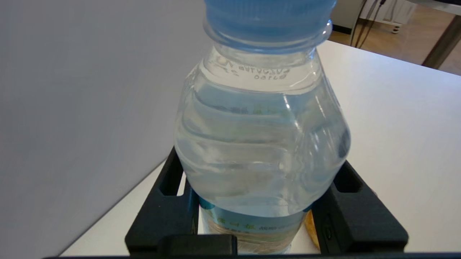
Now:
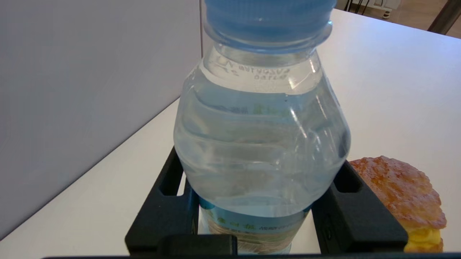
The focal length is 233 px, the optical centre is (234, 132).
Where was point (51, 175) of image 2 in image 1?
[113, 188]
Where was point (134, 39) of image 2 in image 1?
[171, 91]
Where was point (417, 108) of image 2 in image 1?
[394, 136]
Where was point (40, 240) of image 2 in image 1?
[107, 233]
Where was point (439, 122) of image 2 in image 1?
[410, 149]
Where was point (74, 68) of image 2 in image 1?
[133, 117]
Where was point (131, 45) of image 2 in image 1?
[168, 96]
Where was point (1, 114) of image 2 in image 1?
[93, 150]
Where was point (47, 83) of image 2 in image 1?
[118, 129]
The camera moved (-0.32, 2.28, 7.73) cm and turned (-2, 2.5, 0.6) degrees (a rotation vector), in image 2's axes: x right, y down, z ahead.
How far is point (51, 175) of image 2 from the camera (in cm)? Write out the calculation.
Match in image 1: (113, 188)
Lens distortion: small
Corrected for the turn = (113, 188) rotated by (2, -2.5, -0.6) degrees = (101, 182)
Shift in x = 101 - 51 = 50 px
Pixels from centre = 101 - 234 = -133 px
Depth = (focal length · move right - pixels from centre · move ahead) / shift = (233 · (-0.32) - (-133) · 7.73) / 50 = (-74.56 - (-1028.09)) / 50 = 953.53 / 50 = 19.1 cm
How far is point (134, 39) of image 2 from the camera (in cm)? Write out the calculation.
Match in image 1: (171, 91)
Lens distortion: small
Corrected for the turn = (171, 91) rotated by (2, -2.5, -0.6) degrees = (159, 83)
Shift in y = 83 - 39 = 44 px
Pixels from centre = 83 - 132 = -49 px
Depth = (focal length · move down - pixels from centre · move ahead) / shift = (233 · 2.28 - (-49) · 7.73) / 44 = (531.24 - (-378.77)) / 44 = 910.01 / 44 = 20.7 cm
